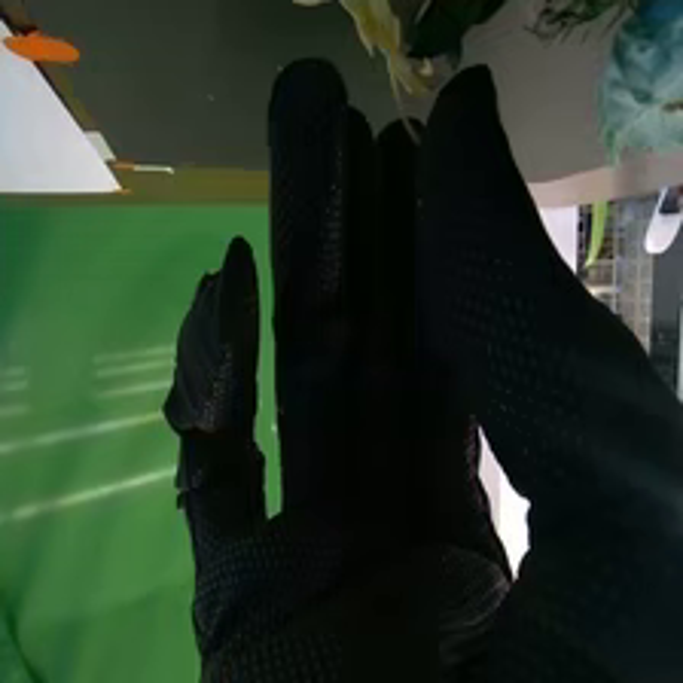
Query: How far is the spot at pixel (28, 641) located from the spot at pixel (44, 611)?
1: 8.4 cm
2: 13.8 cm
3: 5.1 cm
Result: 3
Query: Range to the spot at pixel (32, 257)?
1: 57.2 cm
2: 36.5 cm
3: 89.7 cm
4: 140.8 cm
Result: 3
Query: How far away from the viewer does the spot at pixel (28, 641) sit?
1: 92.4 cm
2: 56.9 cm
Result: 1
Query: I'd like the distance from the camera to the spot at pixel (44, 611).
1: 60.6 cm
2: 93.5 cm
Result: 2
